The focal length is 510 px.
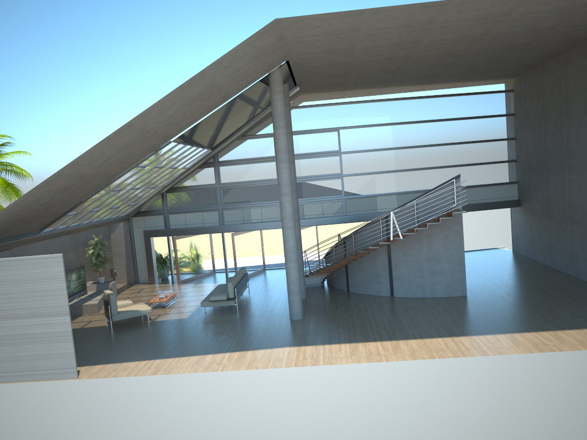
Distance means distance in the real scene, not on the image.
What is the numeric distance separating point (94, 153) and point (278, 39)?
477 centimetres

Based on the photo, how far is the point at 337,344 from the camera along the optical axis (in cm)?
1185

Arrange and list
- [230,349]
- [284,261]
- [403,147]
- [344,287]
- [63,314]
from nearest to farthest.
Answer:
[63,314], [230,349], [344,287], [403,147], [284,261]

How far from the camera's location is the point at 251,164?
20293 mm

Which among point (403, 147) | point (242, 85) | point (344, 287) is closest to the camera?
point (242, 85)

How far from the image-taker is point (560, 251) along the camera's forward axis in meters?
17.4

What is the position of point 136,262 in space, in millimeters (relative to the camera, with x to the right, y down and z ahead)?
(-6747, 1831, 21797)

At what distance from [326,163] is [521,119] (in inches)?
307

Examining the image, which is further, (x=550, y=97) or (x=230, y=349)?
(x=550, y=97)

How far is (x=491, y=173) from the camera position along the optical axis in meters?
20.7

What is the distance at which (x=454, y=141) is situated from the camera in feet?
67.1

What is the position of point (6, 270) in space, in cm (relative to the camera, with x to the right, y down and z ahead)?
(-620, 109, 1097)

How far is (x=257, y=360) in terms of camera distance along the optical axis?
11260 mm

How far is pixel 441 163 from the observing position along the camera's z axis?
67.1ft

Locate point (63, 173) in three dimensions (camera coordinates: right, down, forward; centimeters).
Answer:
(-498, -101, 1103)

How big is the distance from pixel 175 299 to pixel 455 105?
13.2 meters

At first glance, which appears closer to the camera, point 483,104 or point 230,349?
point 230,349

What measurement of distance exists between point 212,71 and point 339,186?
1028 cm

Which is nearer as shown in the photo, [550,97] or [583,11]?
[583,11]

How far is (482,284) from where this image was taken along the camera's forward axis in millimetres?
16450

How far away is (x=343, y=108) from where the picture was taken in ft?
65.5

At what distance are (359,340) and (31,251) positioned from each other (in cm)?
1084

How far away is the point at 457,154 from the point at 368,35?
10020mm
